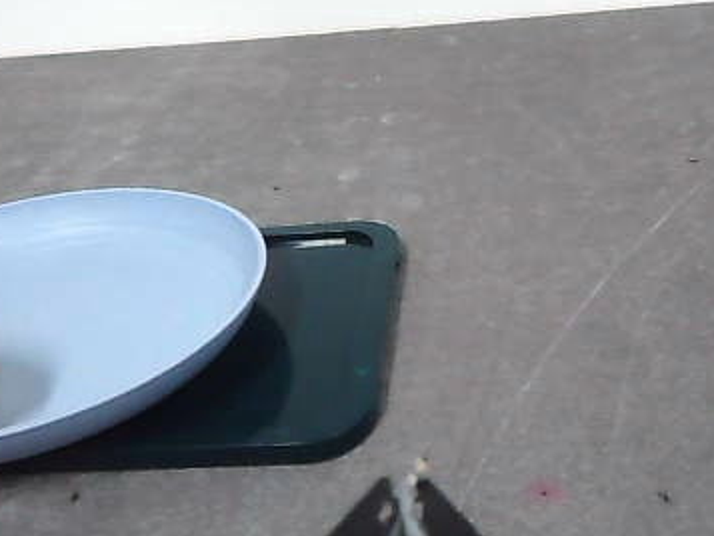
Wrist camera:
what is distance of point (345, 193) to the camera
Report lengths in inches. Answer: around 19.5 in
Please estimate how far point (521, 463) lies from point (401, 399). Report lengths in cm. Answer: around 5.7 cm
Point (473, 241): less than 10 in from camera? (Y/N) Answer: N
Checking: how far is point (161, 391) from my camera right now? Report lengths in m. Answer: around 0.318 m
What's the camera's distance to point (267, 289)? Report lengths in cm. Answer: around 41.0 cm
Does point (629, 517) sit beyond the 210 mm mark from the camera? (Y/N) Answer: Y
